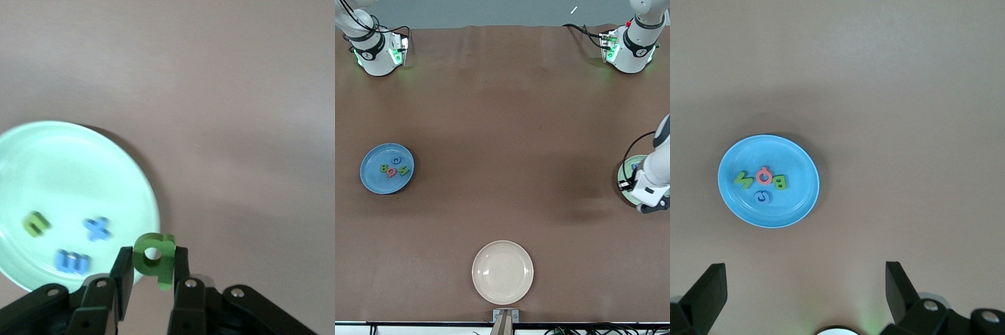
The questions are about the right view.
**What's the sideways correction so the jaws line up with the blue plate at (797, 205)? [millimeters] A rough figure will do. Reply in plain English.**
40 mm left.

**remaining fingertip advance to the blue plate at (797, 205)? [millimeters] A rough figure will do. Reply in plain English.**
Something like 392 mm.

